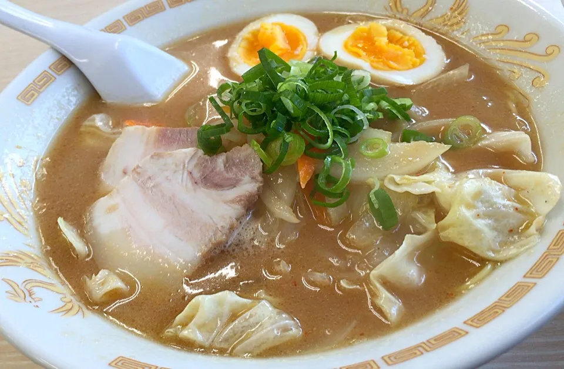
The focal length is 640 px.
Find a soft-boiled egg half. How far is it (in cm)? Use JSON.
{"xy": [386, 52], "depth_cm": 26.6}
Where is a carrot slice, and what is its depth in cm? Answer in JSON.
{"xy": [139, 123], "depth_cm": 25.7}
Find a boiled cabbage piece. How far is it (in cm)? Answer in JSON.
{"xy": [488, 207], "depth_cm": 19.1}
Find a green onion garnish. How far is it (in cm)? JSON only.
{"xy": [304, 117], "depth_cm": 20.7}
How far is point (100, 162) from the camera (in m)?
0.24
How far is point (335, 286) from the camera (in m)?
0.20
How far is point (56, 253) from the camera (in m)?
0.21
